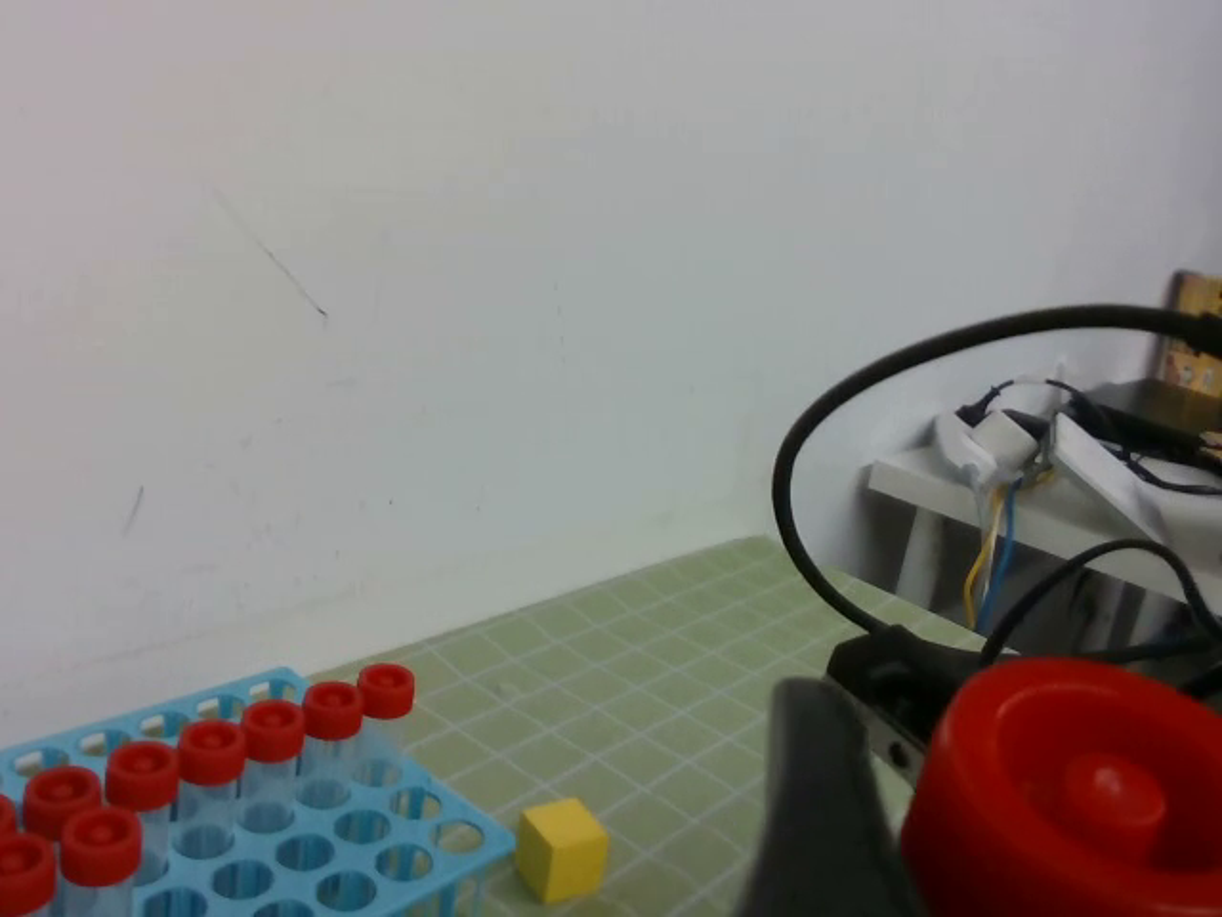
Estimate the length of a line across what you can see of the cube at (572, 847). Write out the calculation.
Physical size ≈ 4.3 cm
Edges: (515, 862), (608, 839)
Size in pixels = sqrt((608 - 515)^2 + (862 - 839)^2) = 96 px
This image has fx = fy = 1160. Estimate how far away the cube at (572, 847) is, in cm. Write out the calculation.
Depth = focal length * physical size / size in pixels = 1160 * 4.3 / 96 = 52.0 cm
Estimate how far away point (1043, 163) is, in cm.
114.7
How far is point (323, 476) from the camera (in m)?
0.643
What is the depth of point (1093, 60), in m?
1.145
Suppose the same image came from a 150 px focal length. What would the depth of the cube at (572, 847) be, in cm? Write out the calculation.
Depth = focal length * physical size / size in pixels = 150 * 4.3 / 96 = 6.7 cm
